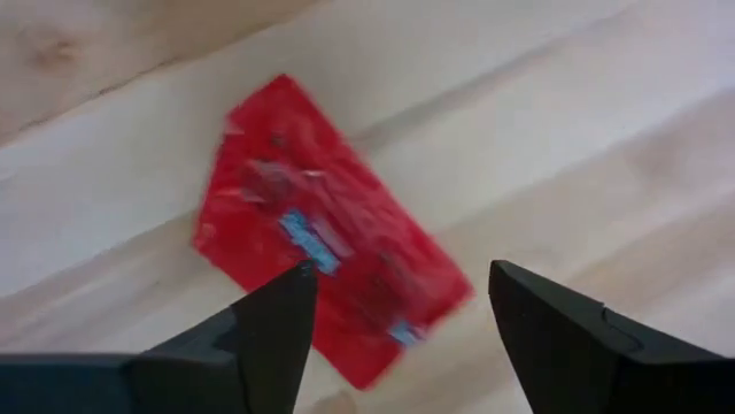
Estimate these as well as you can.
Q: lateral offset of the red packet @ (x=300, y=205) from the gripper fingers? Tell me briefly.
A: My estimate is 3.5 cm left.
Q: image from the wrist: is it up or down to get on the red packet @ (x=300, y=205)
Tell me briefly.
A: Direction: up.
